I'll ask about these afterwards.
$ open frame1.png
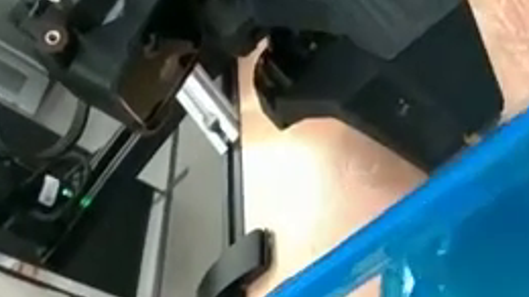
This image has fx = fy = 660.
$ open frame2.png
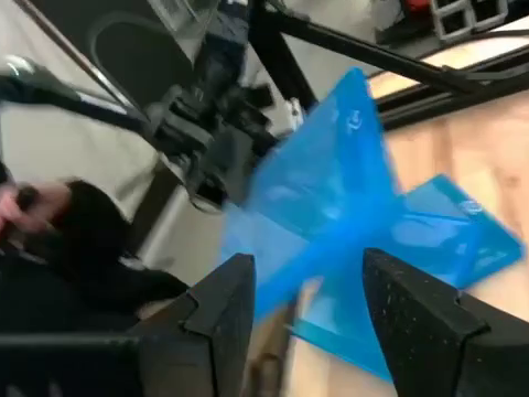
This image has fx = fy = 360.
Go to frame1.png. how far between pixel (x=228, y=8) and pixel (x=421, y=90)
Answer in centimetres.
Close to 7.3 cm.

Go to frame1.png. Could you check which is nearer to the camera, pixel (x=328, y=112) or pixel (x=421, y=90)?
Pixel (x=421, y=90).

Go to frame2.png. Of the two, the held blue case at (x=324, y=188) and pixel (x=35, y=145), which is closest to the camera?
The held blue case at (x=324, y=188) is nearer.

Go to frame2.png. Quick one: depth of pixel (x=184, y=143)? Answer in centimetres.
I'd estimate 35.3 cm.

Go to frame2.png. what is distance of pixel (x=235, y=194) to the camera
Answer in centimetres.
Its depth is about 31.7 cm.

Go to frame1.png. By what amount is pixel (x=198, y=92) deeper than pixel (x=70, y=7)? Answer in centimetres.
Around 24.3 cm deeper.

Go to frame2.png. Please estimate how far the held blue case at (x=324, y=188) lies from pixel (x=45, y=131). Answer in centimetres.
Around 229.2 cm, point to point.

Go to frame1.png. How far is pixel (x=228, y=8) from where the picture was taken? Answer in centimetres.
I'd say 22.5 cm.

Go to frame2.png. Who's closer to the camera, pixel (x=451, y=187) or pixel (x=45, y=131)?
The nearer one is pixel (x=451, y=187).

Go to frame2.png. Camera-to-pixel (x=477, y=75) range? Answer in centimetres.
It's about 45.6 cm away.

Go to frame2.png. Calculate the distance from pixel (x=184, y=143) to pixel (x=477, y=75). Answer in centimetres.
About 38.5 cm.

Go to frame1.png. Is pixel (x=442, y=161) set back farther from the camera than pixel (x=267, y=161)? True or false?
False.

